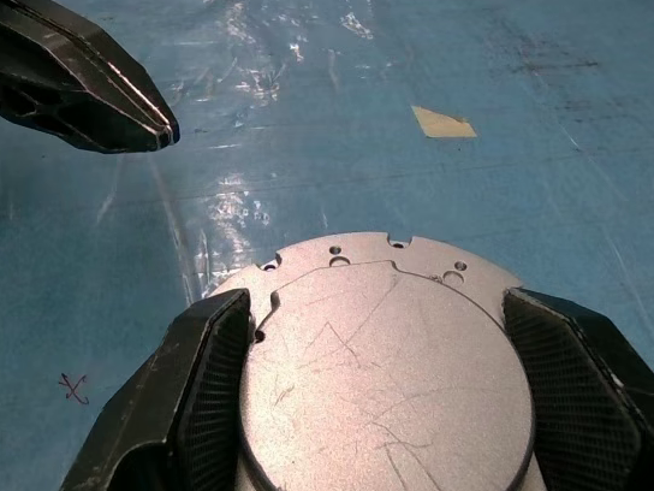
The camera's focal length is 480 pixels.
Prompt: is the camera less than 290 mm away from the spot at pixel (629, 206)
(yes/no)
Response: Yes.

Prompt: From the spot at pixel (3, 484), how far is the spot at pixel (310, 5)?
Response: About 314 mm, straight-line.

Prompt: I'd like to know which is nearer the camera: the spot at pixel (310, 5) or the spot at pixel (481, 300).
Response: It looks like the spot at pixel (481, 300) is nearer.

